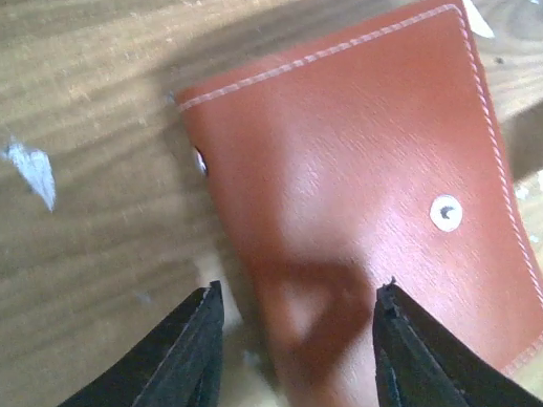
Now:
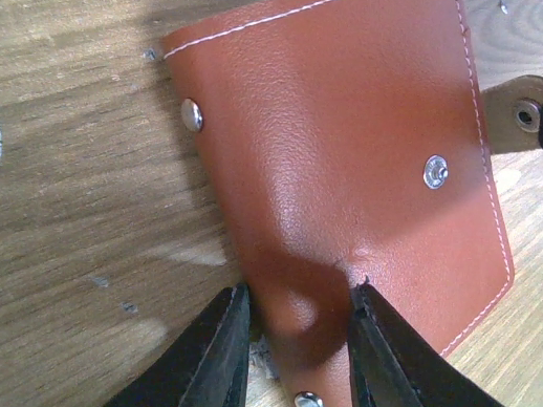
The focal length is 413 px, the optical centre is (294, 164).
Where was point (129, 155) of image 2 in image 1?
[159, 186]
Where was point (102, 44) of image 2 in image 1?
[128, 94]
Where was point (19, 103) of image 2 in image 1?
[66, 151]
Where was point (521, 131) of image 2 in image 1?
moved
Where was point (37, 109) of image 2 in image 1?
[80, 155]
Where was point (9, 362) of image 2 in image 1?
[74, 365]
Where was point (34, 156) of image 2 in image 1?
[80, 194]
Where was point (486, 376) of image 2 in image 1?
out of view
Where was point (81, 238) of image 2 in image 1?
[123, 260]
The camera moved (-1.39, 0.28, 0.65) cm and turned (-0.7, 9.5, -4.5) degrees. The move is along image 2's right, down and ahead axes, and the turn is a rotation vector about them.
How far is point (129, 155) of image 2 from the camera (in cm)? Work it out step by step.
Same point in image 1: (159, 186)
Lens distortion: small
With the camera's turn undone = (159, 186) rotated by (0.7, -9.5, 4.5) degrees = (77, 168)
Shift in x = 77 - 129 = -52 px
Pixels from centre = 77 - 294 = -217 px
Depth = (focal length · move right - pixels from centre · move ahead) / shift = (413 · (-1.39) - (-217) · 0.65) / (-52) = (-574.07 - (-141.05)) / (-52) = -433.02 / (-52) = 8.3 cm
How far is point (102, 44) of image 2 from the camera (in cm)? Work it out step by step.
Same point in image 1: (128, 94)
Lens distortion: small
With the camera's turn undone = (128, 94) rotated by (0.7, -9.5, 4.5) degrees = (48, 66)
Shift in x = 48 - 102 = -54 px
Pixels from centre = 48 - 294 = -246 px
Depth = (focal length · move right - pixels from centre · move ahead) / shift = (413 · (-1.39) - (-246) · 0.65) / (-54) = (-574.07 - (-159.9)) / (-54) = -414.17 / (-54) = 7.7 cm
